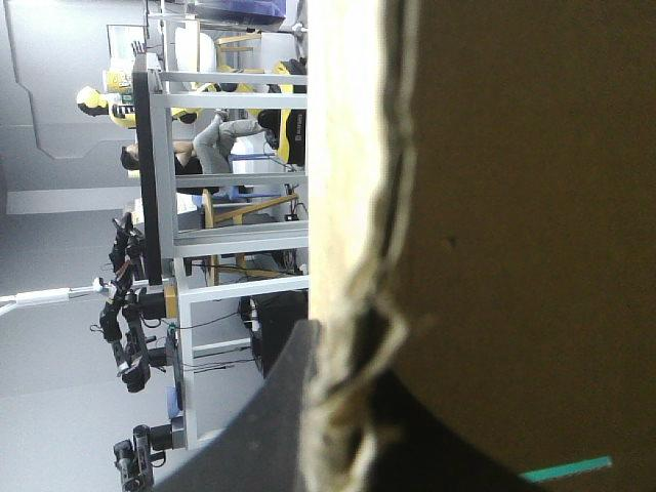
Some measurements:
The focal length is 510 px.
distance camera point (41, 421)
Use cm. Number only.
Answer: 238.5
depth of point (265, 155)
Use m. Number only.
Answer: 3.615
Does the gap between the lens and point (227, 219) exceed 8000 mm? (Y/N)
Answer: N
